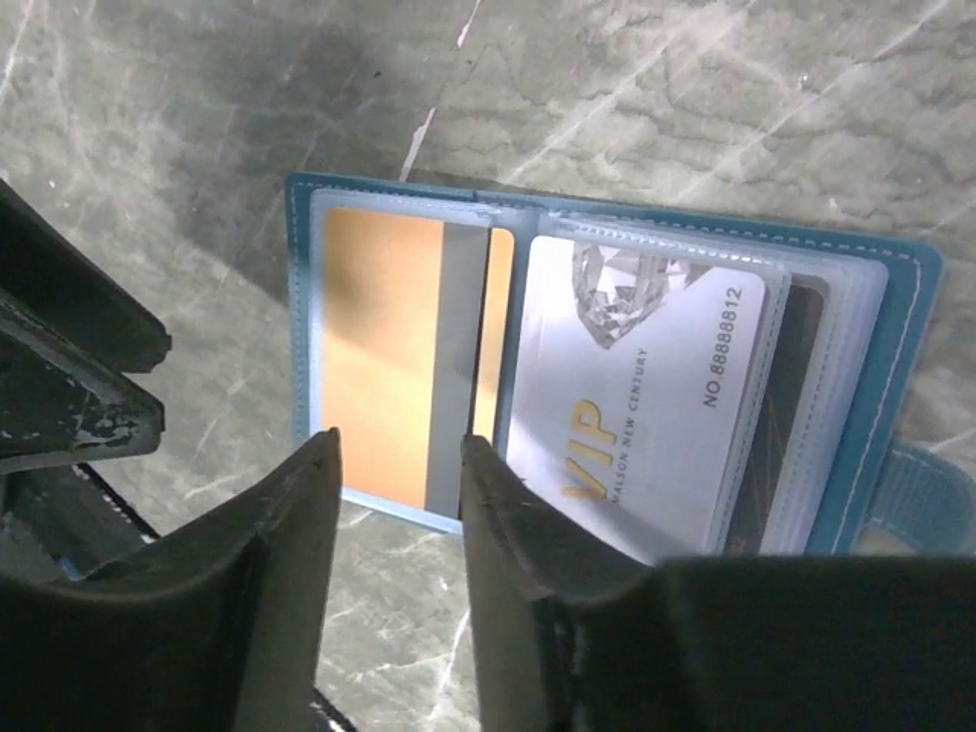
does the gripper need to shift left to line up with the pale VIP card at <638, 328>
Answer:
No.
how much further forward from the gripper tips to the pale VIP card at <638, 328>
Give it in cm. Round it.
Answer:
2 centimetres.
